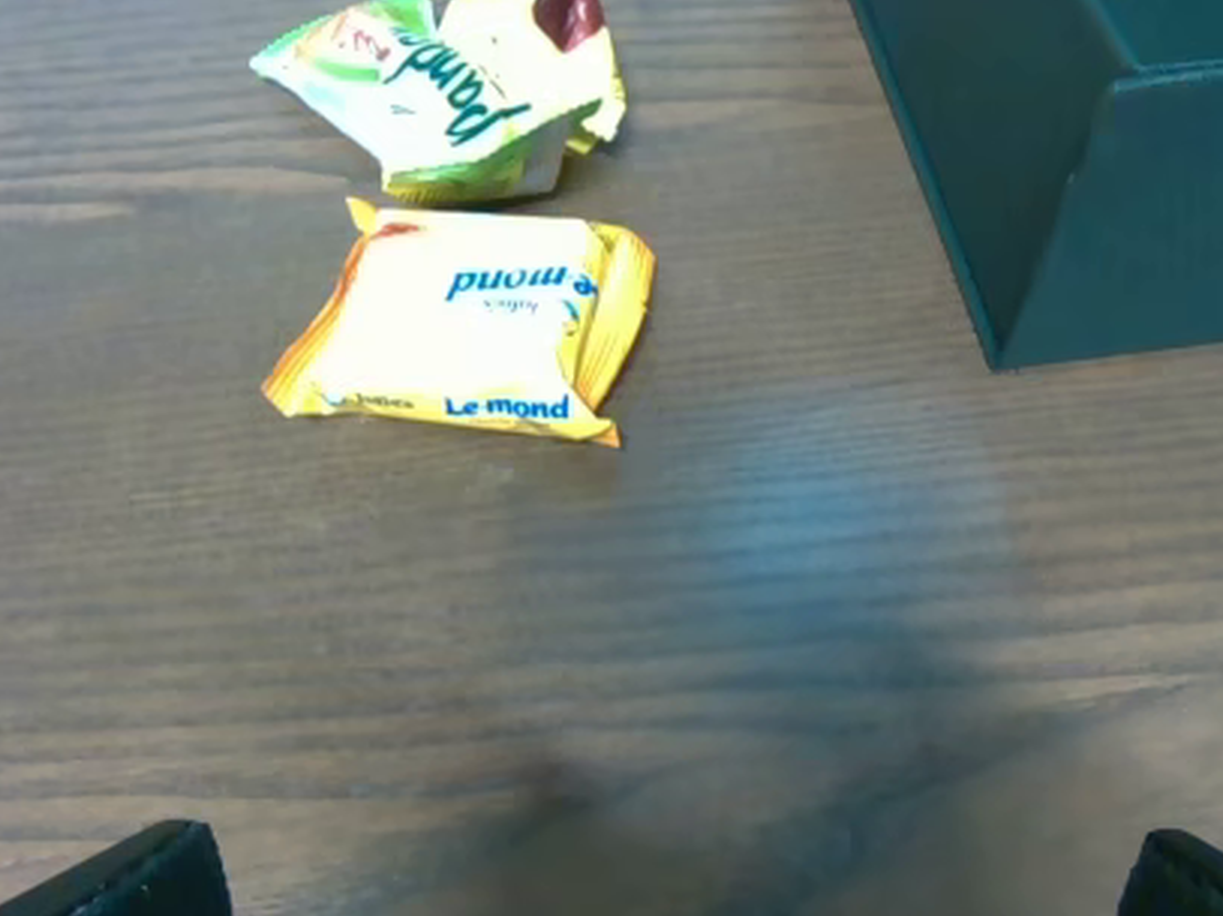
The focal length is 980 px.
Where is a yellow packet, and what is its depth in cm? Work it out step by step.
Position in the image: (473, 325)
Endpoints: (327, 307), (635, 337)
Size in pixels = √((635 − 327)² + (337 − 307)²) = 309 px
True size ≈ 7.1 cm
Depth = focal length × true size / size in pixels = 980 × 7.1 / 309 = 22.5 cm
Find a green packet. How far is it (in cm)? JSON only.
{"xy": [461, 115], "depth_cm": 23.7}
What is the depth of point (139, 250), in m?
0.267
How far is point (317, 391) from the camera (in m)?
0.222
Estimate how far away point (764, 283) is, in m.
0.253
